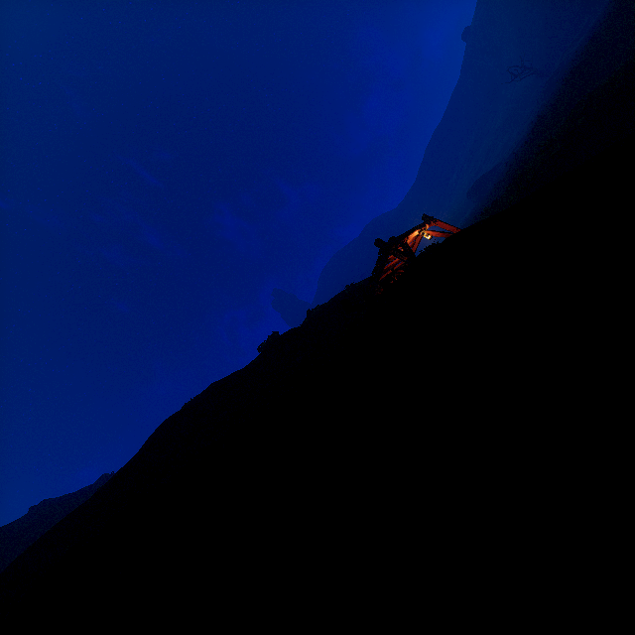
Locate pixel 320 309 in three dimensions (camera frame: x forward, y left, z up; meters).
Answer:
(17.75, -0.19, 0.47)

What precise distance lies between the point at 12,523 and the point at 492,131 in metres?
95.9

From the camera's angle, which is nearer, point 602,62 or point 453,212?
point 602,62

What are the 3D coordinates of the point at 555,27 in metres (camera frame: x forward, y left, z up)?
(46.31, -34.66, 42.33)

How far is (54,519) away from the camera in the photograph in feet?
82.2

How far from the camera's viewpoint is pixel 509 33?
60500 millimetres

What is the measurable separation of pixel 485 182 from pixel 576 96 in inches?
1334

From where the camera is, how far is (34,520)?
2536 centimetres

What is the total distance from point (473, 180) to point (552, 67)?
22600 mm

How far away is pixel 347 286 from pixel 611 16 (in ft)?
89.4

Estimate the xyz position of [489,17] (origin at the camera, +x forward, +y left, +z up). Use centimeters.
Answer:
(6688, -3626, 6322)

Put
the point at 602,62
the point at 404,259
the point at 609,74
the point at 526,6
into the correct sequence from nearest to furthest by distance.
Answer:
1. the point at 404,259
2. the point at 609,74
3. the point at 602,62
4. the point at 526,6

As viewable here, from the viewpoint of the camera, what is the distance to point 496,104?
7262cm

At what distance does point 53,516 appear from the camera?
2562 cm

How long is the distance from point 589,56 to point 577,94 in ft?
14.4

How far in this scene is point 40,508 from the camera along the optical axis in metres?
27.2

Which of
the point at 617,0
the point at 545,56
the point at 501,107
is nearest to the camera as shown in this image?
the point at 617,0

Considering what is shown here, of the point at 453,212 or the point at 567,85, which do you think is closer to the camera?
the point at 567,85

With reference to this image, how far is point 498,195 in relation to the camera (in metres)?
30.9

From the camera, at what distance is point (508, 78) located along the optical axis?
66500 mm

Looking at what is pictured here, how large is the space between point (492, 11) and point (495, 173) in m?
43.1

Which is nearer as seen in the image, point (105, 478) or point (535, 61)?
point (105, 478)

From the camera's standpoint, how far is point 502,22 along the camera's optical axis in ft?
203
